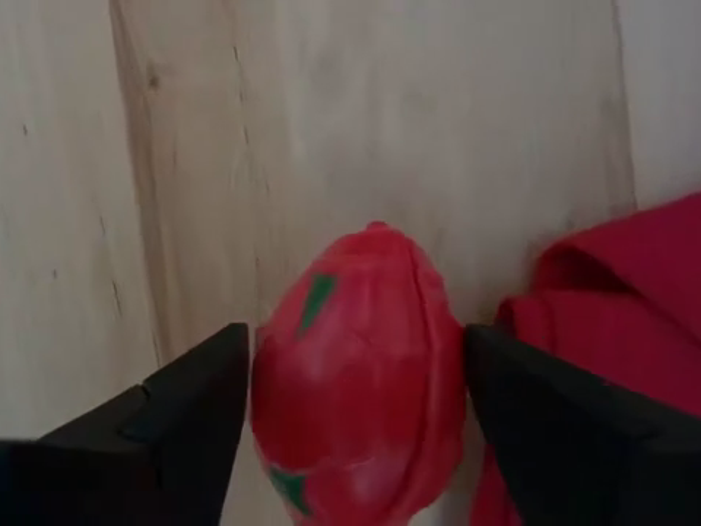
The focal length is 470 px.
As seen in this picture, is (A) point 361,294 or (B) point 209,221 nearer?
(A) point 361,294

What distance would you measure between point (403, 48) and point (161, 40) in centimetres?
6.8

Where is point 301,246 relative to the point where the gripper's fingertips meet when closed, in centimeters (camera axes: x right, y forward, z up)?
(-1.5, 2.3, 2.5)

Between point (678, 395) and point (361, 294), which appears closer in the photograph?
point (361, 294)

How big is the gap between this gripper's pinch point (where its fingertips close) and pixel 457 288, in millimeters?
40

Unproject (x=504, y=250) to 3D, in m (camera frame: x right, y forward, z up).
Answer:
(0.042, 0.135, 0.003)

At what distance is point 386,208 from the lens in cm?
13.3

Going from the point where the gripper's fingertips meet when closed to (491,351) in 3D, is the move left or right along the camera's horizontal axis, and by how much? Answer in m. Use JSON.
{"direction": "right", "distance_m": 0.026}

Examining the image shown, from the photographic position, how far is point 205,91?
0.13 m

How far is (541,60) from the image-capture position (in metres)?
0.13

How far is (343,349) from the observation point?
94 millimetres

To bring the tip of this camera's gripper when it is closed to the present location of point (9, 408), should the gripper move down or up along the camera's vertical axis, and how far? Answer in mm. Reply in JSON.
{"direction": "down", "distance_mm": 23}

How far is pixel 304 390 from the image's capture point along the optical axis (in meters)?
0.09

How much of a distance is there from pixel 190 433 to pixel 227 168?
3.25 inches

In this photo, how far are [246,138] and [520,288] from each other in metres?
0.09

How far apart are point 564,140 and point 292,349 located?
0.10m

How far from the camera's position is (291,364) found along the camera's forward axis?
95 mm

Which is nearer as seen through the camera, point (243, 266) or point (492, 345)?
point (492, 345)

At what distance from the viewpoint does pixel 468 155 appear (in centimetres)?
13.4

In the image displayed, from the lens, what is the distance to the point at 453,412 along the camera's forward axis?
10.3cm

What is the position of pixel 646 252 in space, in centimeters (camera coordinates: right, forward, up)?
(7.0, 11.8, 0.3)

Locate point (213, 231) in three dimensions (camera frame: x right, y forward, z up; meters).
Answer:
(-0.039, 0.131, 0.009)

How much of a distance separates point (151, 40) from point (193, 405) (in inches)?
4.28

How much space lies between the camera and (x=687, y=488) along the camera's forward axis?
0.176 ft

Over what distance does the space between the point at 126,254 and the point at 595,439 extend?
119mm
